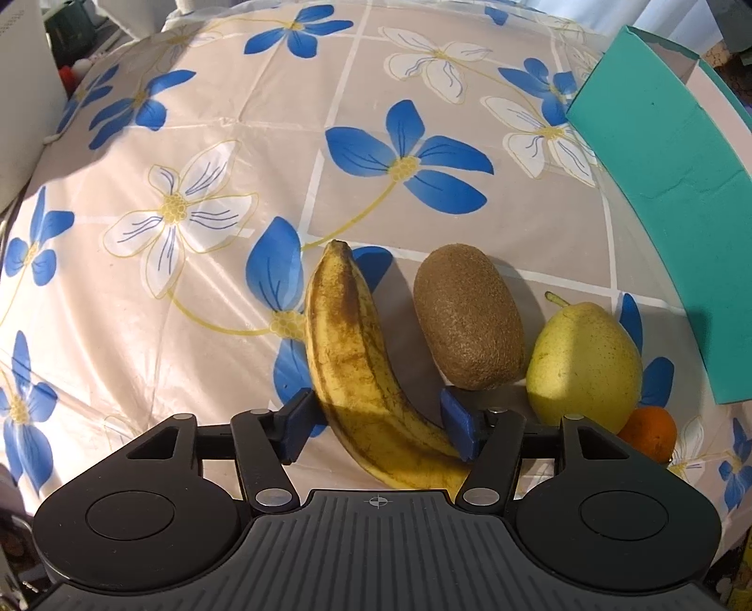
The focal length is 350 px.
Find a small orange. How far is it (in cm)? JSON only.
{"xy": [646, 433], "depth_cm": 13.9}
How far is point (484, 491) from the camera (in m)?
0.061
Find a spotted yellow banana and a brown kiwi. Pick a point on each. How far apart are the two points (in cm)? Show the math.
Spotted yellow banana: pixel (357, 357), depth ≈ 14.0 cm
Brown kiwi: pixel (468, 324), depth ≈ 14.5 cm
Gap across the image ≈ 4.8 cm
Depth gap = 14.5 - 14.0 = 0.5 cm
Total distance = √(gap across the image² + depth gap²) = √(4.8² + 0.5²) = 4.8 cm
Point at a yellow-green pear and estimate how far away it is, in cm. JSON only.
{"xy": [583, 364], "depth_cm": 13.1}
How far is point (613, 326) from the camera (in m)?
0.135
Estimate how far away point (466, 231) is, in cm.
19.5
